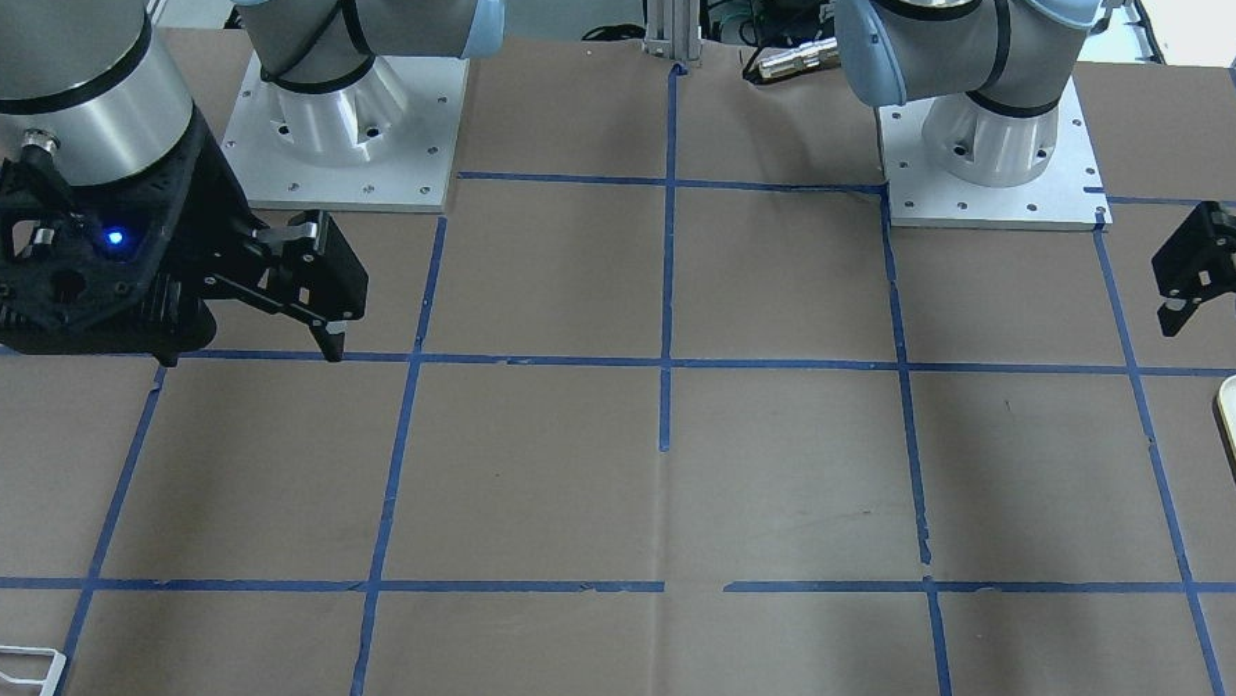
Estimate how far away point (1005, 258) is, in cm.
105.8
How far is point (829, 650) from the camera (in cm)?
82.8
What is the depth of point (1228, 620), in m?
0.86
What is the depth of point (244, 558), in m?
0.85
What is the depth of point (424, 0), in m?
0.90
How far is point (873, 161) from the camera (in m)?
1.12
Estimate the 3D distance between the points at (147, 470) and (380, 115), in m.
0.44
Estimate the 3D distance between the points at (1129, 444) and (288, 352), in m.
0.83
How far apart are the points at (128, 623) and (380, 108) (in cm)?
57.9
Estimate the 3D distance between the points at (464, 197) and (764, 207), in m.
0.33
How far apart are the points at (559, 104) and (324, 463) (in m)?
0.52
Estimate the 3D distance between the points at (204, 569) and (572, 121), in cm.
63.3
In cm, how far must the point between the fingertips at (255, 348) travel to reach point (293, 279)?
7.5
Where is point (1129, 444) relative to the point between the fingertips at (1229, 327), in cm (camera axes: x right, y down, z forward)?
5.8, 7.8, 30.7
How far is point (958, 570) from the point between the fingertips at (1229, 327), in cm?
32.5
